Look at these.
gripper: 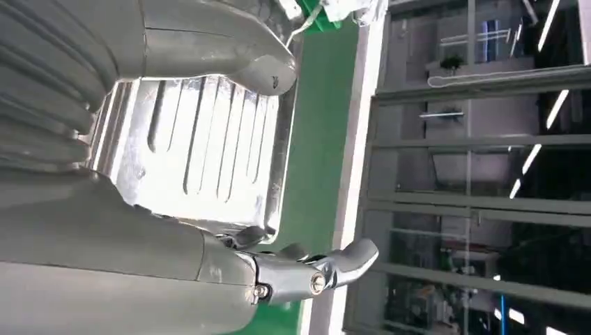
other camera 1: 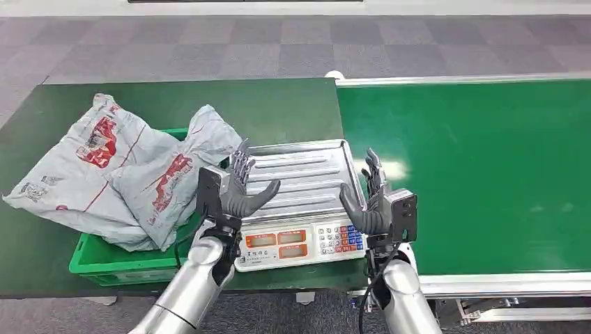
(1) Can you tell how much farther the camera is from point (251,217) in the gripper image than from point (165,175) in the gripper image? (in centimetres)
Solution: 9.5
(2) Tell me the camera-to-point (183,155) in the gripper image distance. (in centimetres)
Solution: 27.0
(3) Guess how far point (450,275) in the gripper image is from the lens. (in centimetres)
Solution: 237.0
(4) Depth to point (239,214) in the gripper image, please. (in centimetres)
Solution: 33.1
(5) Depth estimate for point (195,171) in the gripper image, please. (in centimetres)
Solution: 28.2
